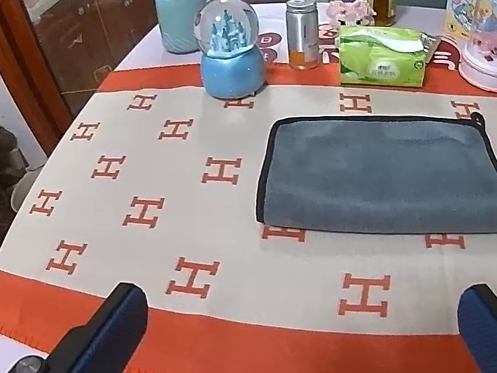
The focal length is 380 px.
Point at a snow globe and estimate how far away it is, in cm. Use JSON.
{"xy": [231, 52], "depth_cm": 52.3}
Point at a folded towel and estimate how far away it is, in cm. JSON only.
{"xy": [387, 177], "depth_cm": 43.2}
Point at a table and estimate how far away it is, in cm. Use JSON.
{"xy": [362, 354], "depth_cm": 30.8}
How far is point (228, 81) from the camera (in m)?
0.538
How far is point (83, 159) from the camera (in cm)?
50.5
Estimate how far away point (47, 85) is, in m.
1.118
